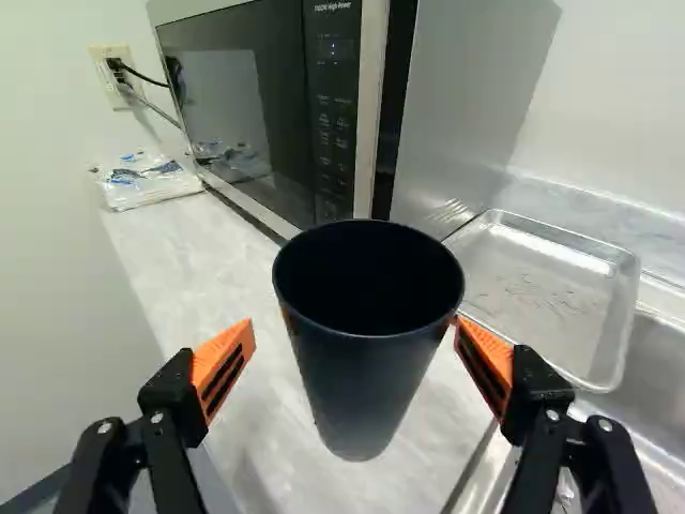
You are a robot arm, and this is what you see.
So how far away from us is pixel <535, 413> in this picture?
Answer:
10.6 cm
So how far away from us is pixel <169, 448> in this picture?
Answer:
9.3 cm
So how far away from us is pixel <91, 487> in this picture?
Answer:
7.9 cm
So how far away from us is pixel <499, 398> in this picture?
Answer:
12.6 cm
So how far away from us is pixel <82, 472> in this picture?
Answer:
8.4 cm
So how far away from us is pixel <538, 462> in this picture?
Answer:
8.7 cm
